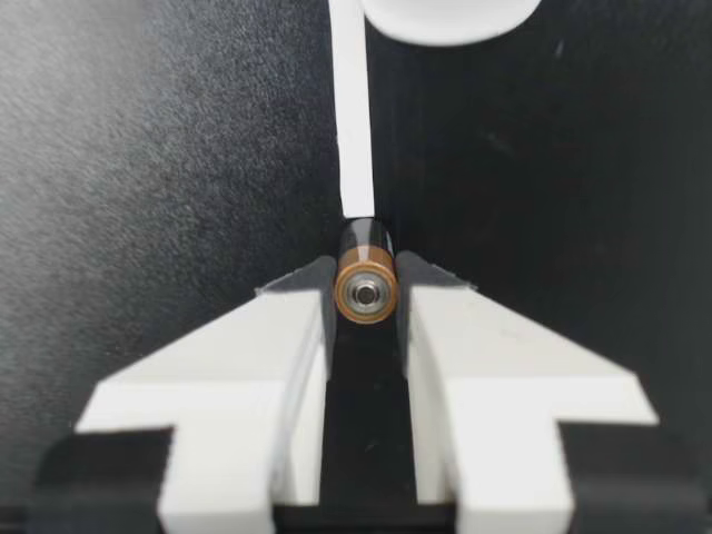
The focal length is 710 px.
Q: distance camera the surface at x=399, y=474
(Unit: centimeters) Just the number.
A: 22.1
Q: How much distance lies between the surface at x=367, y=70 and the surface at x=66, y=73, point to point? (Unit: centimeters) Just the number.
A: 8.1
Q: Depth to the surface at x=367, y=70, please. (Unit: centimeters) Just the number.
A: 18.8
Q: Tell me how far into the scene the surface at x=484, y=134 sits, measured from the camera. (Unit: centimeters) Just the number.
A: 19.2
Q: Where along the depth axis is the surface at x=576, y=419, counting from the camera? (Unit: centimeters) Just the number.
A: 6.3
